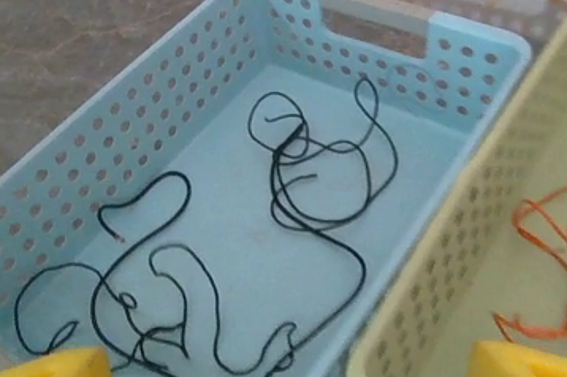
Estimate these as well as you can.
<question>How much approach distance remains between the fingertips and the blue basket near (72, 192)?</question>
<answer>Around 25.3 cm</answer>
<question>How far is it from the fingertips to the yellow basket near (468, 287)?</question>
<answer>Around 25.9 cm</answer>
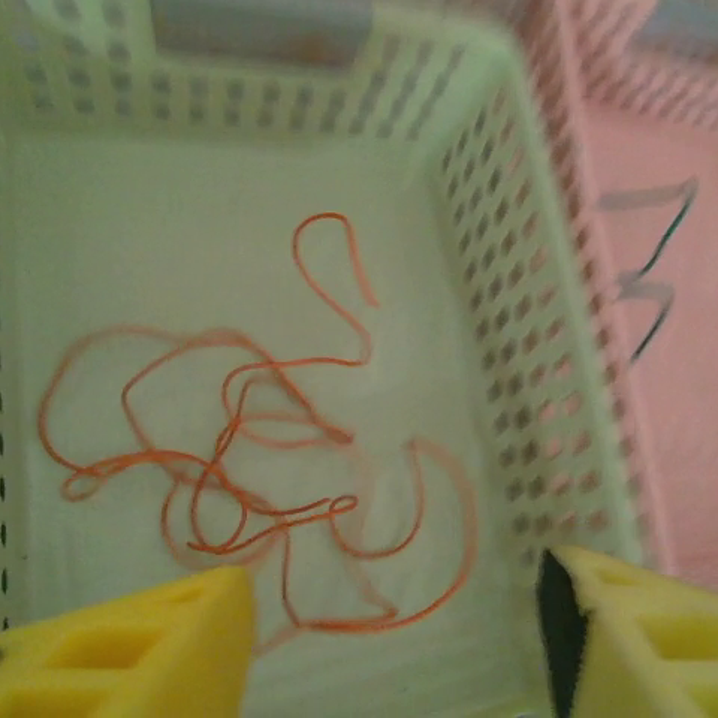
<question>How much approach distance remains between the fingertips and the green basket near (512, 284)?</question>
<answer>Around 17.6 cm</answer>
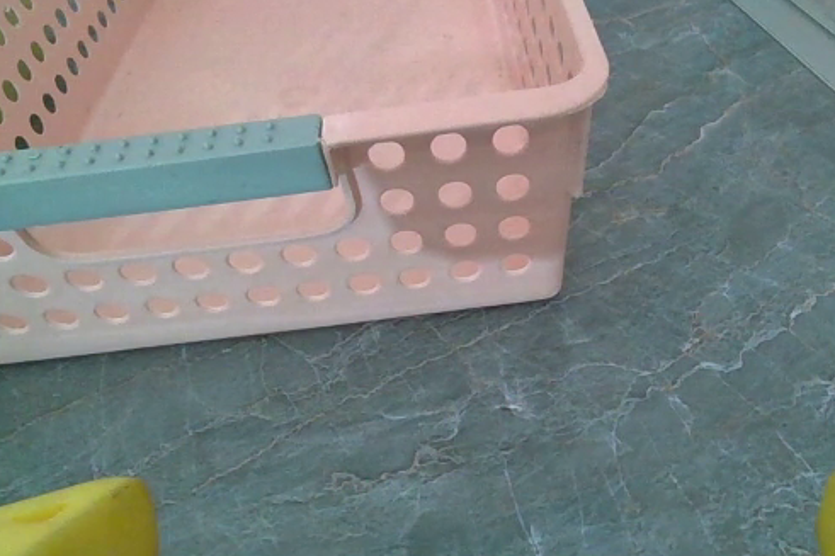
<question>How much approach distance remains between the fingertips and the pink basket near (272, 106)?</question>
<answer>Around 22.1 cm</answer>
